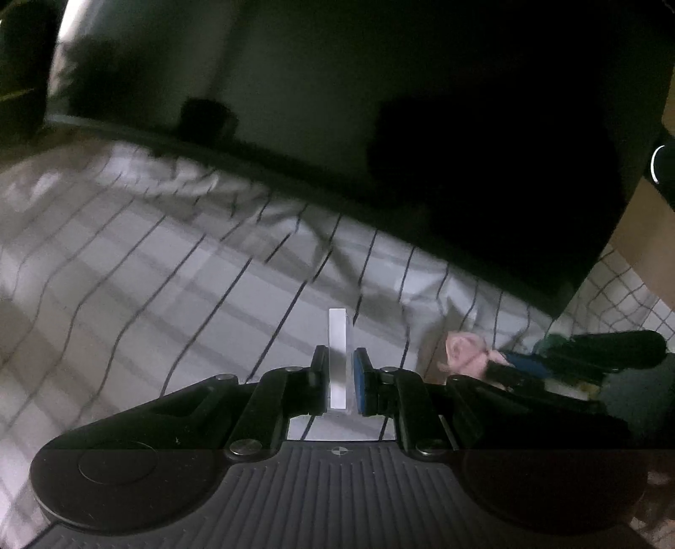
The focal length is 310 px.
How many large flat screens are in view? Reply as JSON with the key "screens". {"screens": 1}
What distance is pixel <141, 389> from the camera at? Report lengths in cm. About 16.4 centimetres.
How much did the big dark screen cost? I can't tell the screen's price from a photo.
Which one is more in the foreground, the thin white slab near <337, 358> or the dark monitor near <422, 104>? The thin white slab.
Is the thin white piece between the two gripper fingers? Yes, it's between them.
Estimate depth: the rumpled checked cloth near <126, 275>. Report lengths in cm. About 20.0 centimetres.
